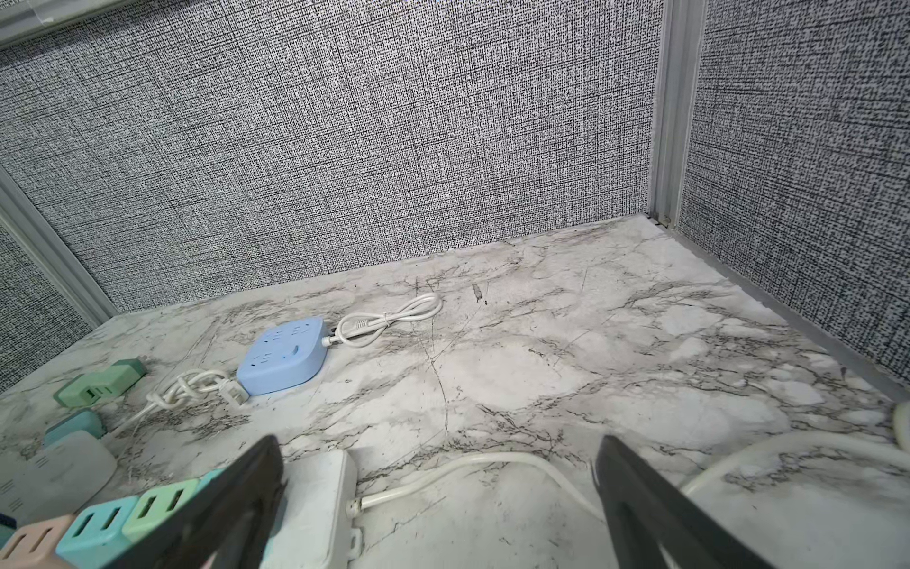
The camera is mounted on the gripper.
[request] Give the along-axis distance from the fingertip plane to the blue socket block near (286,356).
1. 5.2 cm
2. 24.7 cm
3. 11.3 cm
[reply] 2.
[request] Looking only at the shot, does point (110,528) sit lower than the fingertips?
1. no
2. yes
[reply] 2.
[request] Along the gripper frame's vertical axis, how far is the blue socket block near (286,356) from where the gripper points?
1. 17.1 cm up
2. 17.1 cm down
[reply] 2.
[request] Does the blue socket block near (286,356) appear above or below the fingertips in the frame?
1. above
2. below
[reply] 1.
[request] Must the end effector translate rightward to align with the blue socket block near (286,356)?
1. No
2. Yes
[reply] 1.
